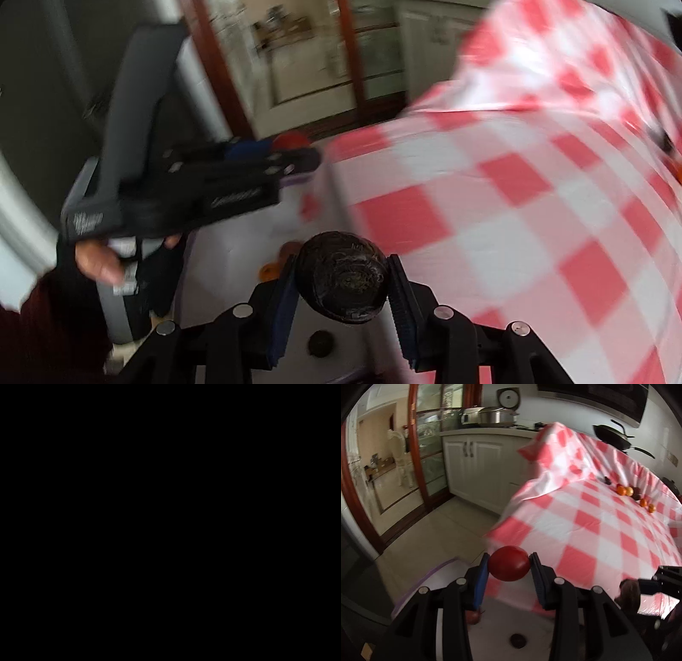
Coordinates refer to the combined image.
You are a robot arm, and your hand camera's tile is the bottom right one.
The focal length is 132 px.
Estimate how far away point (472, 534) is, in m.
1.089
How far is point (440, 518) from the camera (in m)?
1.212
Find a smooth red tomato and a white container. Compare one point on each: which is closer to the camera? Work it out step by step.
Smooth red tomato: pixel (509, 564), depth ≈ 10.4 cm
White container: pixel (490, 625), depth ≈ 25.6 cm
Compare the depths: 10.4 < 25.6
Answer: smooth red tomato
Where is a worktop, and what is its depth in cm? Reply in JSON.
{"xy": [586, 520], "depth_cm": 22.8}
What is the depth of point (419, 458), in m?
0.935
